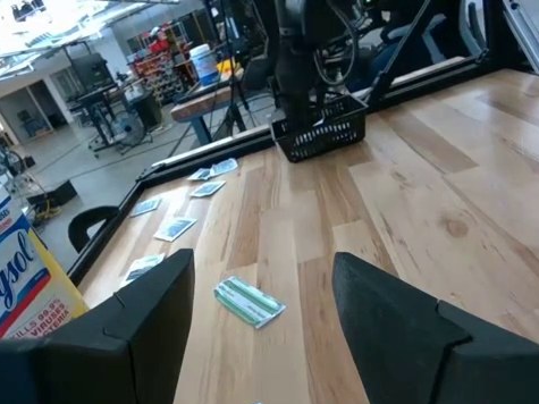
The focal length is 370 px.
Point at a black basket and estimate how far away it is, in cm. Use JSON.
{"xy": [339, 131], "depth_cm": 63.3}
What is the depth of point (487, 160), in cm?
44.1
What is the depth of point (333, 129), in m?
0.631
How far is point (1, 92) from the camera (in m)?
4.637
